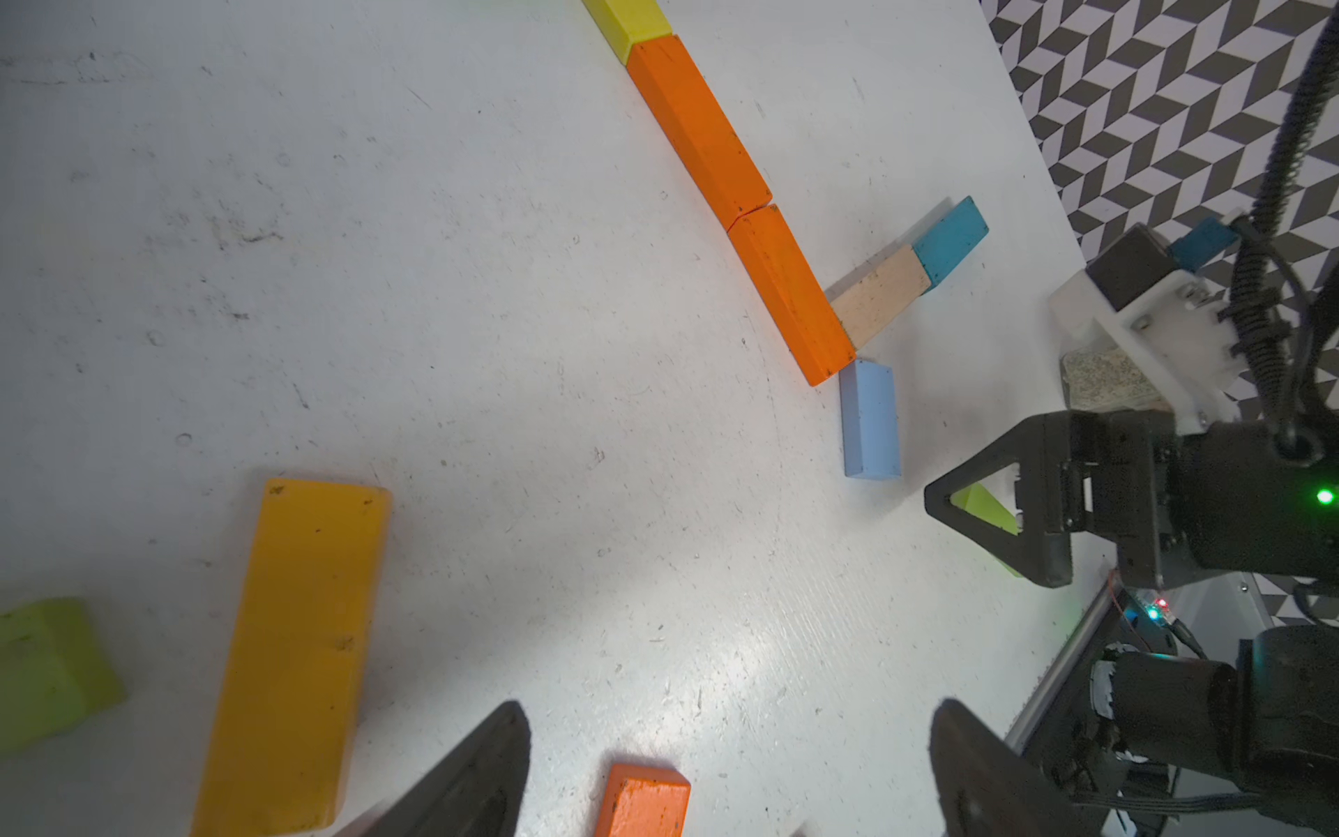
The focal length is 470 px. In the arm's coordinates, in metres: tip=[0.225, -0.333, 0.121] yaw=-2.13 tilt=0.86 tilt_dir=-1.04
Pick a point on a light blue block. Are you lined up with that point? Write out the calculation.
Light blue block: at (872, 448)
Where the gripper would land, going straight down: (584, 647)
Gap right in the picture ≈ 0.148 m
Gap up in the picture ≈ 0.088 m
Picture right, in the arm's axes = (cos(yaw), sin(yaw)) = (cos(-2.13), sin(-2.13)) = (-0.531, -0.848)
Picture up, in the arm's axes = (-sin(yaw), cos(yaw)) = (0.848, -0.531)
Move = gap right · picture right + gap up · picture up = 0.148 · (-0.531, -0.848) + 0.088 · (0.848, -0.531) = (-0.004, -0.172) m
Goal = tip + move = (0.225, -0.333) + (-0.004, -0.172) = (0.221, -0.505) m
Distance to move = √((-0.004)² + (-0.172)²) = 0.172 m
Lined up (within 0.02 m)? 0.172 ≥ 0.02, so no
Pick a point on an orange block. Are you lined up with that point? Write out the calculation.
Orange block: at (662, 68)
Where the gripper would land, going straight down: (584, 647)
Gap right in the picture ≈ 0.016 m
Gap up in the picture ≈ 0.251 m
Picture right, in the arm's axes = (cos(yaw), sin(yaw)) = (cos(-2.13), sin(-2.13)) = (-0.531, -0.848)
Picture up, in the arm's axes = (-sin(yaw), cos(yaw)) = (0.848, -0.531)
Move = gap right · picture right + gap up · picture up = 0.016 · (-0.531, -0.848) + 0.251 · (0.848, -0.531) = (0.204, -0.147) m
Goal = tip + move = (0.225, -0.333) + (0.204, -0.147) = (0.429, -0.480) m
Distance to move = √(0.204² + (-0.147)²) = 0.251 m
Lined up (within 0.02 m)? 0.251 ≥ 0.02, so no
